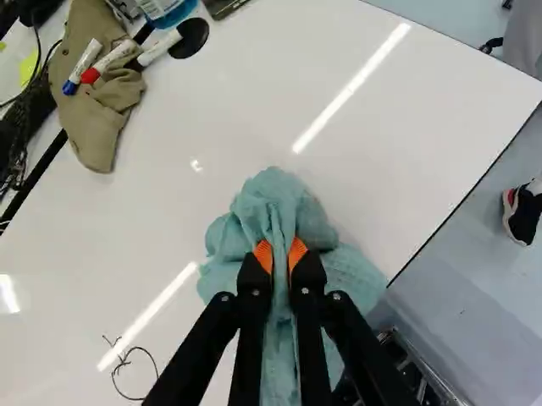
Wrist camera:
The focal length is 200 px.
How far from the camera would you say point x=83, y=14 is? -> 35.9 cm
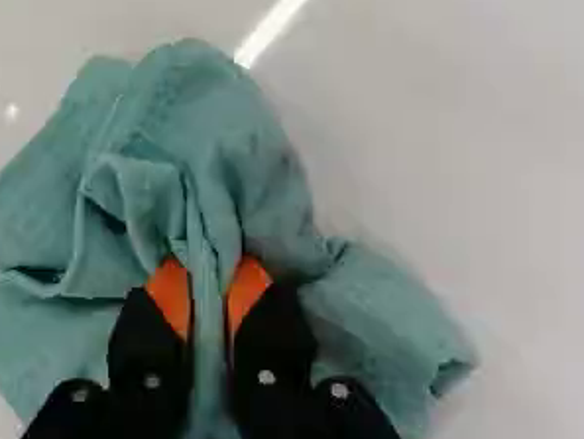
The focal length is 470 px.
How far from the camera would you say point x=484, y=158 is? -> 21.4 cm
